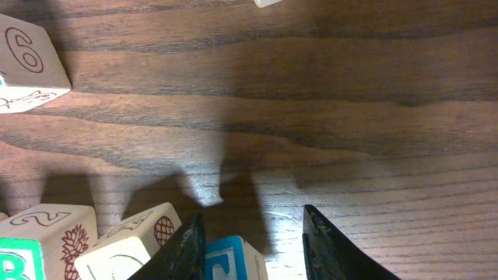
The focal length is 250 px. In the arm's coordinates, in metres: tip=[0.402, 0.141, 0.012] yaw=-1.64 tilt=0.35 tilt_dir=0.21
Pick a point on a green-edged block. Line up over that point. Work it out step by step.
Green-edged block: at (21, 260)
Where the gripper would land: (250, 211)
Error right in the picture ≈ -0.083 m
Error up in the picture ≈ -0.012 m
Picture right, in the arm's axes = (cos(yaw), sin(yaw)) = (cos(-1.64), sin(-1.64)) = (-0.069, -0.998)
Picture up, in the arm's axes = (-sin(yaw), cos(yaw)) = (0.998, -0.069)
Move = error right × picture right + error up × picture up = -0.083 × (-0.069, -0.998) + (-0.012) × (0.998, -0.069) = (-0.006, 0.084) m
Target = tip + move = (0.402, 0.141) + (-0.006, 0.084) = (0.396, 0.225) m
Distance to move = √((-0.006)² + 0.084²) = 0.084 m
Already lined up (within 0.02 m)? 0.084 ≥ 0.02, so no
